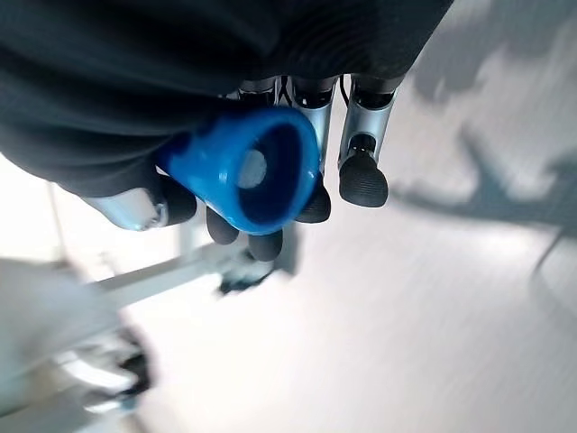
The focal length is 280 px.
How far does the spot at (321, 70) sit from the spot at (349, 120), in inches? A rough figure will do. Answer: 2
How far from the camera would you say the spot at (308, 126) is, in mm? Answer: 86
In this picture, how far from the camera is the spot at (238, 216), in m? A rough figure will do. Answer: 0.08
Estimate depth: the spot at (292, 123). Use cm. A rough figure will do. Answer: 8
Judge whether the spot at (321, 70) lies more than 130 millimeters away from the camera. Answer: No.
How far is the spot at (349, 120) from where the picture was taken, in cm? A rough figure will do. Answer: 13
